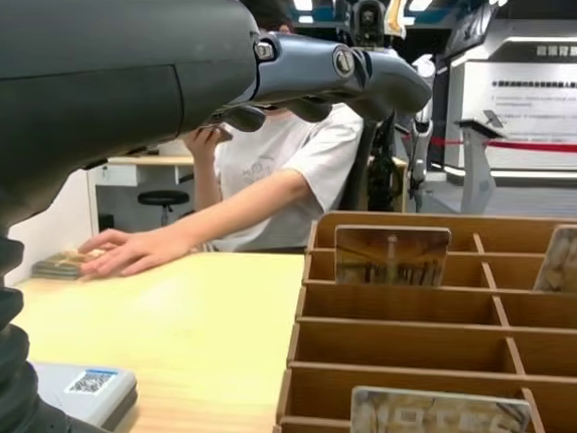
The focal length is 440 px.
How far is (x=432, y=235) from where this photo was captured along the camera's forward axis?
178 millimetres

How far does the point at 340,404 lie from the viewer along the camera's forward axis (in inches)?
6.31

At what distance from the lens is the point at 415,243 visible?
0.182 m

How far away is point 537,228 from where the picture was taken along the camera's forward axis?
0.213m

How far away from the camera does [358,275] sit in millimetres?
193

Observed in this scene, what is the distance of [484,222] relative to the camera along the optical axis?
0.723 ft

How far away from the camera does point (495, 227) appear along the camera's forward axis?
21.9cm

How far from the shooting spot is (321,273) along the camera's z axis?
21.9 cm

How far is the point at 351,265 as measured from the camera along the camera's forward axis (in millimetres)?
192
